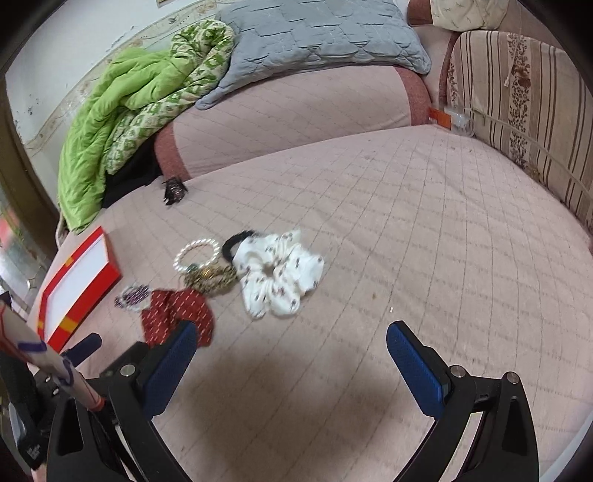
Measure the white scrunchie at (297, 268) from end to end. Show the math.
Actual span: about 7.8 cm
Edge pixels: (240, 280), (322, 268)
Span in pixels = sqrt((322 - 240)^2 + (280 - 268)^2) = 83 px
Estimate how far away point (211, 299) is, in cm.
23.8
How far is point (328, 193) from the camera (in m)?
0.32
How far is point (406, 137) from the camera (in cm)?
42.2
